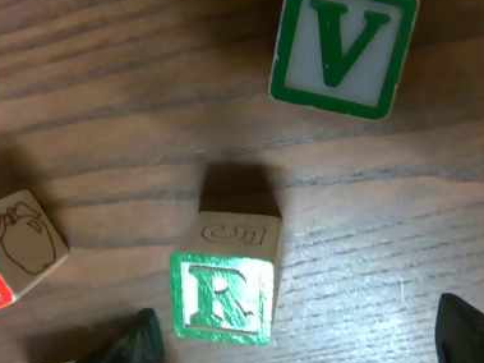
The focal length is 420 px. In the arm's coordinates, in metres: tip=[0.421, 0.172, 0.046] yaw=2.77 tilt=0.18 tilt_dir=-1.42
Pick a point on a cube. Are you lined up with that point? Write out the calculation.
Cube: pixel (229, 253)
Going straight down, the gripper lands at: (302, 246)
Error right in the image ≈ -0.020 m
Error up in the image ≈ 0.009 m
Image right, in the arm's axes = (cos(yaw), sin(yaw)) = (cos(2.77), sin(2.77)) = (-0.932, 0.363)
Image up, in the arm's axes = (-sin(yaw), cos(yaw)) = (-0.363, -0.932)
Move = error right × image right + error up × image up = -0.020 × (-0.932, 0.363) + 0.009 × (-0.363, -0.932) = (0.015, -0.016) m
Target = tip + move = (0.421, 0.172) + (0.015, -0.016) = (0.436, 0.156) m
Distance to move = √(0.015² + (-0.016)²) = 0.022 m
Lined up (within 0.02 m)? 0.022 ≥ 0.02, so no
